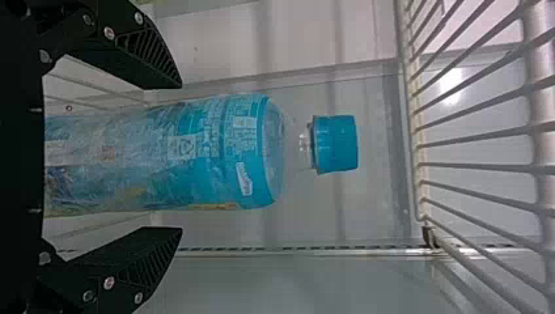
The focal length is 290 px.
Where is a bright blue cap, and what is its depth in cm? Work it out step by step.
Location: (334, 128)
Endpoints: (333, 117), (337, 170)
Span in the image = √((337 - 333)² + (170 - 117)²) = 53 px
Real span ≈ 2.6 cm
Depth = focal length · real span / span in the image = 290 · 2.6 / 53 = 14.2 cm
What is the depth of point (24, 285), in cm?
7.7
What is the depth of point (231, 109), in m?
0.139
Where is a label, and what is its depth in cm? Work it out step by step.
Location: (182, 144)
Endpoints: (181, 136), (181, 160)
Span in the image = 160 - 136 = 24 px
Real span ≈ 1.1 cm
Depth = focal length · real span / span in the image = 290 · 1.1 / 24 = 13.3 cm
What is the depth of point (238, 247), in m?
0.303
